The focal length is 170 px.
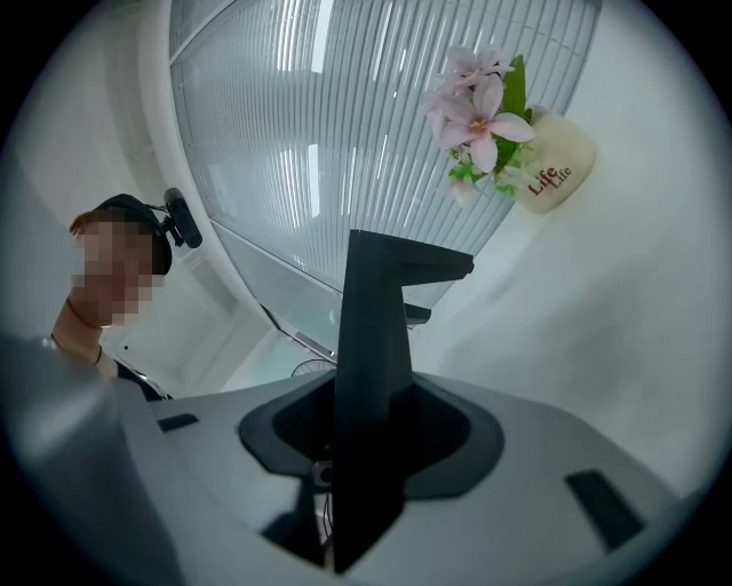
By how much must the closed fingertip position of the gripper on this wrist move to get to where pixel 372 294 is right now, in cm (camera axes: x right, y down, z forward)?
(0.8, -4.9, 0.2)

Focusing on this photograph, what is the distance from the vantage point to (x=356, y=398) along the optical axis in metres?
0.09

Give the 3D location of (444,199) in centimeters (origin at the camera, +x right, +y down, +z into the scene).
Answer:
(16.3, -19.4, 34.0)

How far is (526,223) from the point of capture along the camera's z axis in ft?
0.63

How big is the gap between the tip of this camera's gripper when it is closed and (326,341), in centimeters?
136.5

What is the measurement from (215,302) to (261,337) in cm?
94.3

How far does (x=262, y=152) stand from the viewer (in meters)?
0.44

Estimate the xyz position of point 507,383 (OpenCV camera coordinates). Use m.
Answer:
(0.136, 0.095, 0.132)

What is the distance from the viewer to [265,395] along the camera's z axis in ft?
0.22

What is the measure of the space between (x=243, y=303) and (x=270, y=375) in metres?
1.35

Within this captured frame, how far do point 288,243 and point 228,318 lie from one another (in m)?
2.96

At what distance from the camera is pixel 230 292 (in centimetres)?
247.4

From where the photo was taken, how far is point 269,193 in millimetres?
555

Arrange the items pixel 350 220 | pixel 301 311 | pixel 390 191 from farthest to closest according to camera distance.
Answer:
pixel 301 311 > pixel 350 220 > pixel 390 191

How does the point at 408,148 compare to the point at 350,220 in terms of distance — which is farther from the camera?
the point at 350,220

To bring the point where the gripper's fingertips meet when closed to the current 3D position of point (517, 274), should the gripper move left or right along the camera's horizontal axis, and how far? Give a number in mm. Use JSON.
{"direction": "right", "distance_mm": 201}

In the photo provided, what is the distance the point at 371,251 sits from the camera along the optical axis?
0.12m

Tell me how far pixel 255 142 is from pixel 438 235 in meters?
0.66

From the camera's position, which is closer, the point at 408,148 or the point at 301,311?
the point at 408,148

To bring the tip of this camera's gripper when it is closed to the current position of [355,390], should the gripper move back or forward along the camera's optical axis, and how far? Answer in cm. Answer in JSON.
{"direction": "back", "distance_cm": 2.0}

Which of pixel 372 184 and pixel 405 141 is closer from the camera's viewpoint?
pixel 405 141

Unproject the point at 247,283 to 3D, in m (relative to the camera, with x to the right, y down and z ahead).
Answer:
(-1.199, -0.045, 1.486)

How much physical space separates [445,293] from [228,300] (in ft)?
10.88

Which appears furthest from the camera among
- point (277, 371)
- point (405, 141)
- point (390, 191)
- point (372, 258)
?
point (277, 371)

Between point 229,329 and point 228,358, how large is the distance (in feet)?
1.73

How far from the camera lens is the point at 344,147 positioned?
34.7cm

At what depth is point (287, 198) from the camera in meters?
0.54
